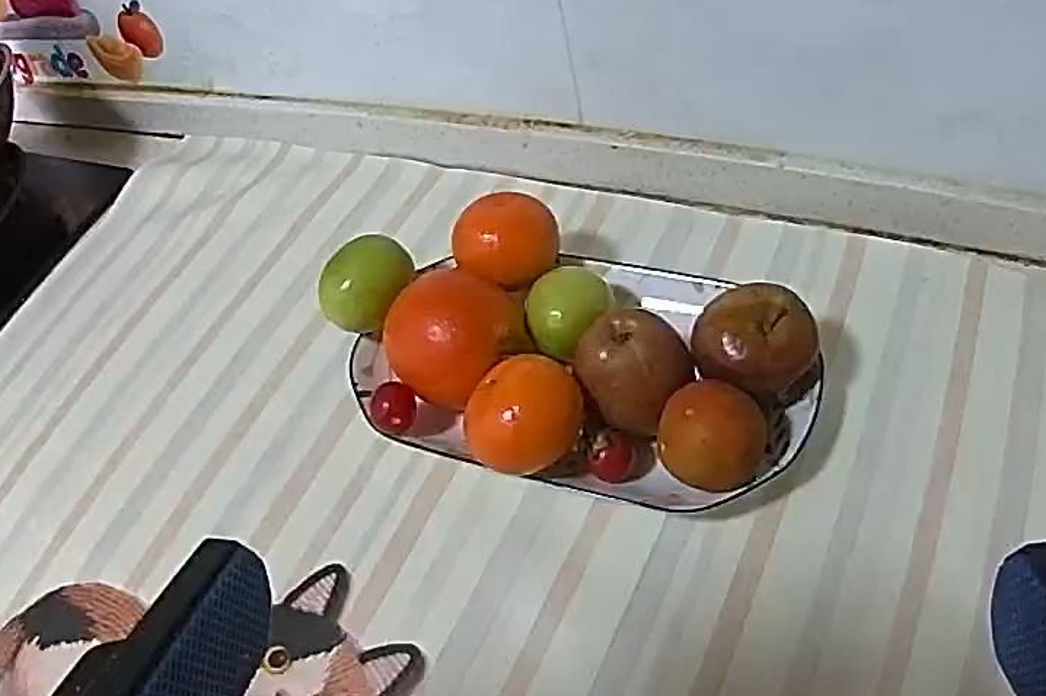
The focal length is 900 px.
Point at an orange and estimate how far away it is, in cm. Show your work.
Location: (525, 412)
Opposite edges: (463, 414), (583, 414)
Span in the image = 583 - 463 = 120 px
True span ≈ 6.0 cm
Distance from the camera = focal length · true span / span in the image = 900 · 6.0 / 120 = 45.0 cm
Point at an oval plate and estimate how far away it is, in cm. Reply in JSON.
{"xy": [630, 281], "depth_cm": 55.3}
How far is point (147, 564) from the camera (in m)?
0.465
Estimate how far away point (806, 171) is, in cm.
57.7
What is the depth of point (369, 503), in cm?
48.5
